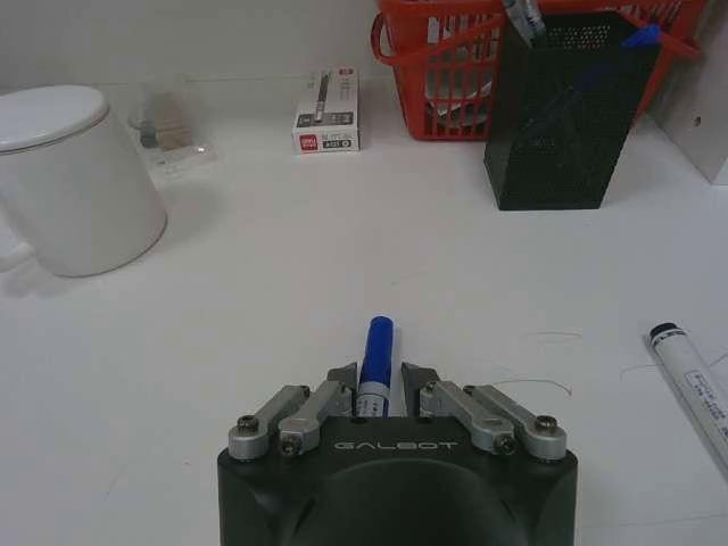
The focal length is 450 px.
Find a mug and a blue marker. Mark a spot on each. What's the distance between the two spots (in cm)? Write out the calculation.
Mug: at (71, 181), depth ≈ 25.5 cm
Blue marker: at (375, 354), depth ≈ 21.9 cm
Difference in the image plane ≈ 19.9 cm
Depth difference = 25.5 - 21.9 = 3.6 cm
Straight-line distance = √(difference in the image plane² + depth difference²) = √(19.9² + 3.6²) = 20.2 cm
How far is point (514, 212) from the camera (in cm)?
31.9
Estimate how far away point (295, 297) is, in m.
0.27
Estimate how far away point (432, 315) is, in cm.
25.5
